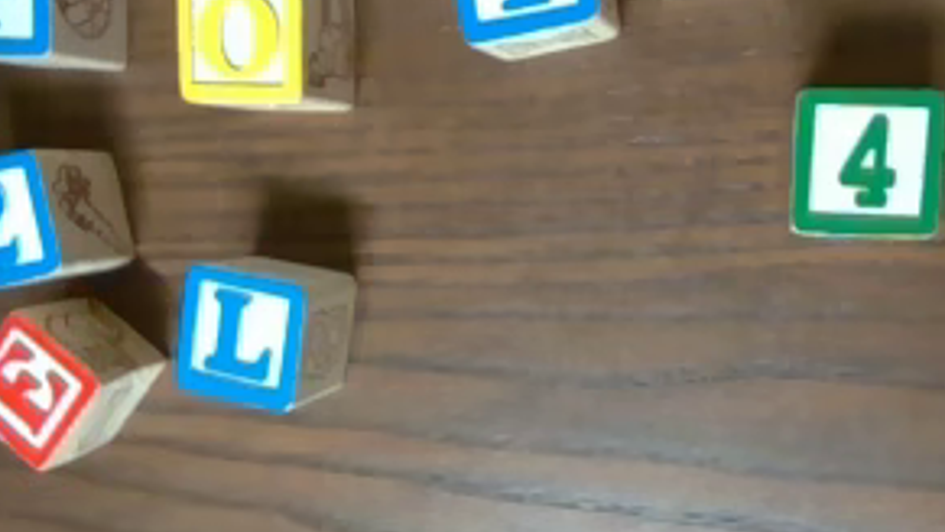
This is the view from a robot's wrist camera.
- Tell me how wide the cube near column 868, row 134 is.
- 3.0 centimetres.
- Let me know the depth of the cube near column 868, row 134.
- 21.6 centimetres.
